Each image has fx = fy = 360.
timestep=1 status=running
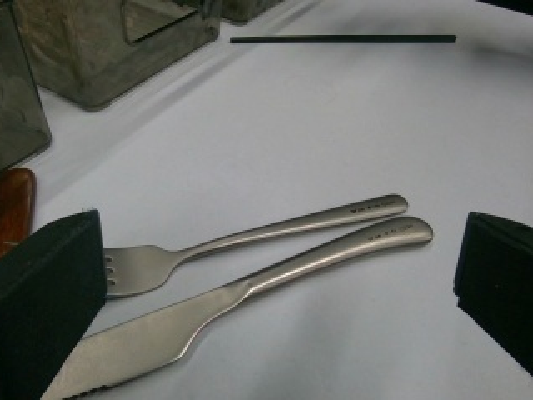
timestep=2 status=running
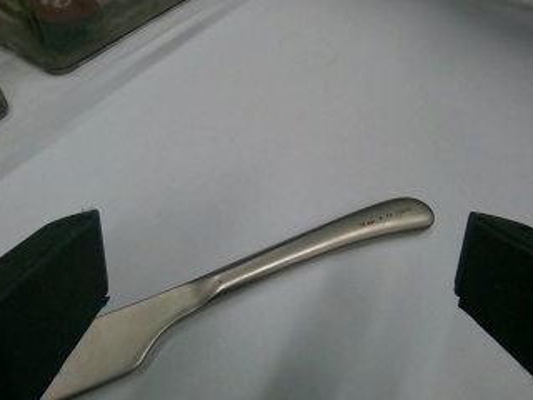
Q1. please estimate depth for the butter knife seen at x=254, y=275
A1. Close to 13.9 cm.

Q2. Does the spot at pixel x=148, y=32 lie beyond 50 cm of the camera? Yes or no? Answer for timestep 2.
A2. No.

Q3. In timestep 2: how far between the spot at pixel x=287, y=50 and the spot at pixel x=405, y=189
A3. Estimated: 12.5 cm.

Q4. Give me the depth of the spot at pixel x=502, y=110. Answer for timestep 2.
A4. 23.8 cm from the camera.

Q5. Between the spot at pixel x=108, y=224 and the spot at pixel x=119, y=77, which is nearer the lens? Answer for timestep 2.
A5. The spot at pixel x=108, y=224 is the nearer one.

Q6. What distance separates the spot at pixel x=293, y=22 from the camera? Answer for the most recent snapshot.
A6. It's 26.7 cm away.

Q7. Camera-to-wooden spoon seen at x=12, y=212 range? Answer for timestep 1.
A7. 15.8 cm from the camera.

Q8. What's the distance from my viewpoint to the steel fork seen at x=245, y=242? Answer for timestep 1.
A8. It's 17.3 cm away.

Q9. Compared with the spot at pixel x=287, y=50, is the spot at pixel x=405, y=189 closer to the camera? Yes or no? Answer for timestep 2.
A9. Yes.

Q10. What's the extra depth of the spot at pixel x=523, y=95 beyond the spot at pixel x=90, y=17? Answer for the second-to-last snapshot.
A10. 13.5 cm.

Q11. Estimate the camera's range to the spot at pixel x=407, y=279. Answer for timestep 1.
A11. The spot at pixel x=407, y=279 sits about 17.5 cm away.

